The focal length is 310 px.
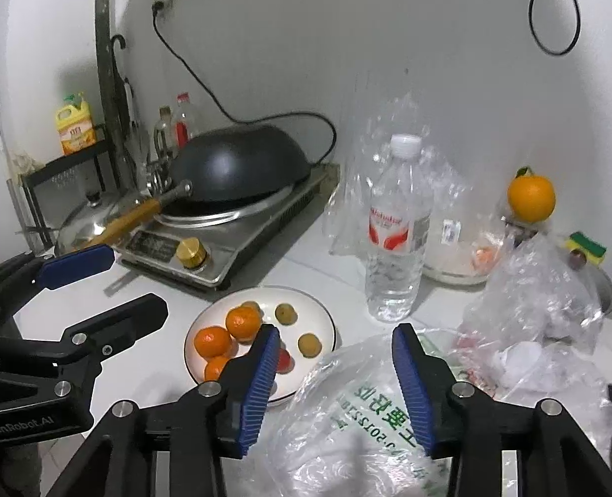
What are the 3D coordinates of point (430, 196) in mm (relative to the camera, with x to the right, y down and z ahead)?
(131, -56, 303)

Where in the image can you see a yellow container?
[74,124]

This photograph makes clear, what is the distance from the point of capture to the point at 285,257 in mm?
521

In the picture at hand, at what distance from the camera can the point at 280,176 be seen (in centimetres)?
54.4

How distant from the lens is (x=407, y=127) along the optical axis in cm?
43.1

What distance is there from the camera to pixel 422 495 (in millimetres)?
188

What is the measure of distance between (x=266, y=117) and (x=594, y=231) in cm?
82.1

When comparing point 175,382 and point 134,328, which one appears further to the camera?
point 175,382

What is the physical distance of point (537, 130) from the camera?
437mm

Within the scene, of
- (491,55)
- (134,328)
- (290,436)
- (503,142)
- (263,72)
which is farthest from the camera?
(263,72)

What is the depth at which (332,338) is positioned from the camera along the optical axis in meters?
0.32

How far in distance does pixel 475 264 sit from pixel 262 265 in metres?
0.33

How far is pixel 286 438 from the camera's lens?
239 mm

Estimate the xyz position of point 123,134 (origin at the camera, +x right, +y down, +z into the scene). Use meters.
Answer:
(-0.689, -0.416, 0.934)

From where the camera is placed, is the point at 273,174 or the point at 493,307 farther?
the point at 273,174

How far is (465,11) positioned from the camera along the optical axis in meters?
0.39

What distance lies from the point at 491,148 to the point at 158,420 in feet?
2.13

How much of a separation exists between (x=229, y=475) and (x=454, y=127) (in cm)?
66.2
